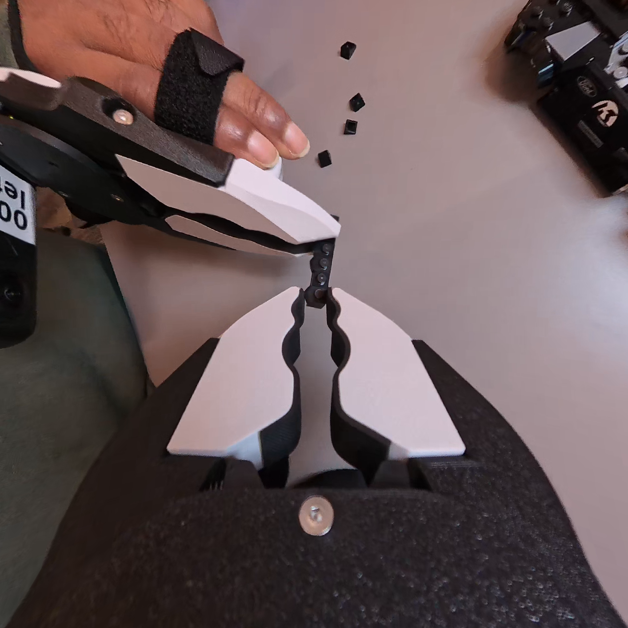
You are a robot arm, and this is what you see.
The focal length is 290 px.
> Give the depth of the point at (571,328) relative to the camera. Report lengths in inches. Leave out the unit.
6.3
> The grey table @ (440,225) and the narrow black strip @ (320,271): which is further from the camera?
grey table
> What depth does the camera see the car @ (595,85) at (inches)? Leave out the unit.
5.2
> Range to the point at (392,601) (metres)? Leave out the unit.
0.041
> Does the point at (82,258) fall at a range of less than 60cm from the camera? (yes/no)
Yes.
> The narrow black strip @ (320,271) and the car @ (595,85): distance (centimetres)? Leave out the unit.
15.3
